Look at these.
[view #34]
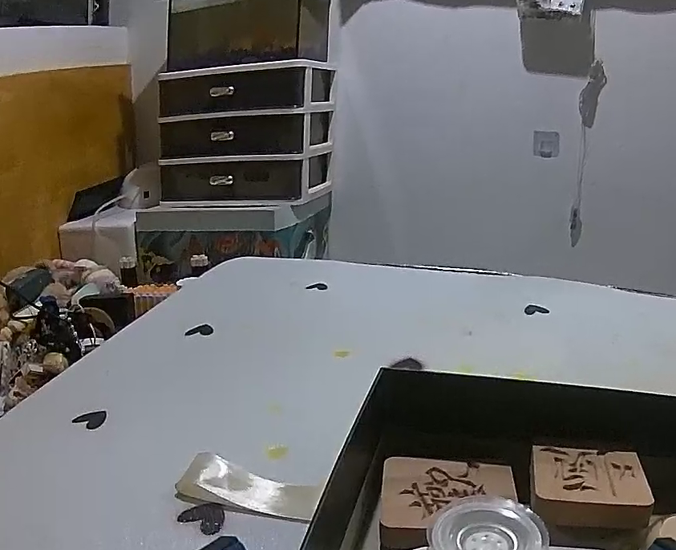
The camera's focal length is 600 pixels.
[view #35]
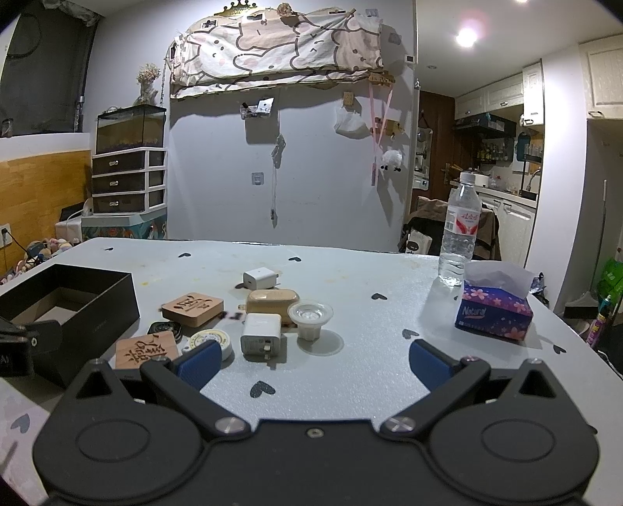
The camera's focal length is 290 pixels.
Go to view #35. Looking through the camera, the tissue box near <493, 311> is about 0.353m away.
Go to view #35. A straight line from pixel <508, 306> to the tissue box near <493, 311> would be 0.023m long.
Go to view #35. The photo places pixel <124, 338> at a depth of 0.310m.
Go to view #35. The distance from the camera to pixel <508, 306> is 0.343m.
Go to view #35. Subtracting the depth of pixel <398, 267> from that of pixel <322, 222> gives 0.652m.
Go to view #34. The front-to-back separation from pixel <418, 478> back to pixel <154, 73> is 1.113m.
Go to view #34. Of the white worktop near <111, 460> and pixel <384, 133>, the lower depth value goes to the white worktop near <111, 460>.
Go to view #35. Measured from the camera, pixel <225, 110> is 1.105m away.
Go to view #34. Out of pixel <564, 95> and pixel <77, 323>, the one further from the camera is pixel <564, 95>.
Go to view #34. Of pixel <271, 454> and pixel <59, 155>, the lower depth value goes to pixel <271, 454>.
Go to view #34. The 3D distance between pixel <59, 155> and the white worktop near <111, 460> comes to 1.070m.
